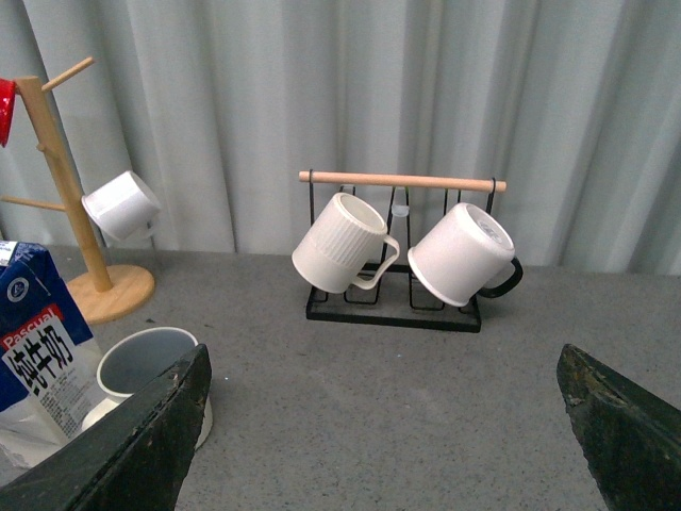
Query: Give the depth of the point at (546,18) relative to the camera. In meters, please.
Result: Close to 0.538m.
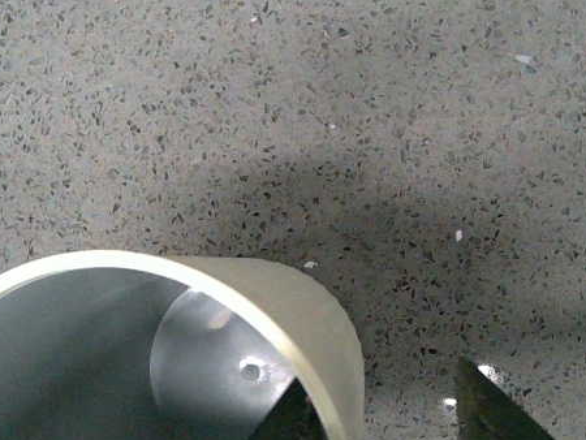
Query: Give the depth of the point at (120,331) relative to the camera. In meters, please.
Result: Close to 0.152m.
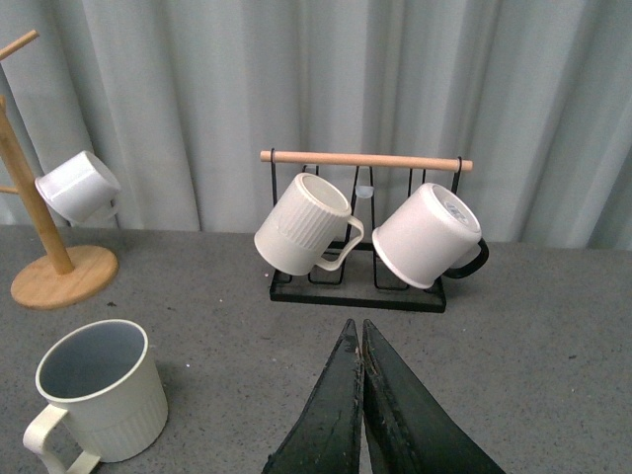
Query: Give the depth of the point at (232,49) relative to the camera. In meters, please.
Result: Close to 0.497m.
